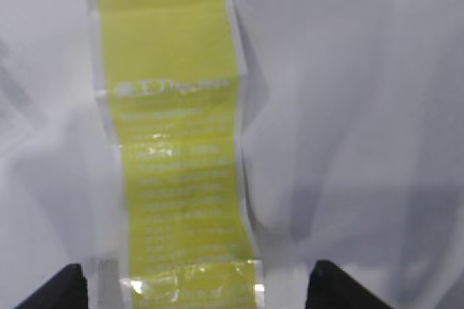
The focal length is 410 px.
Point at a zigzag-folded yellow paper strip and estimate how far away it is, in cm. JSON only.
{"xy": [181, 195], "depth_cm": 12.3}
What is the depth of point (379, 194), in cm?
13.5
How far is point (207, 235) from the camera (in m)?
0.12
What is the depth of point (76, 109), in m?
0.12
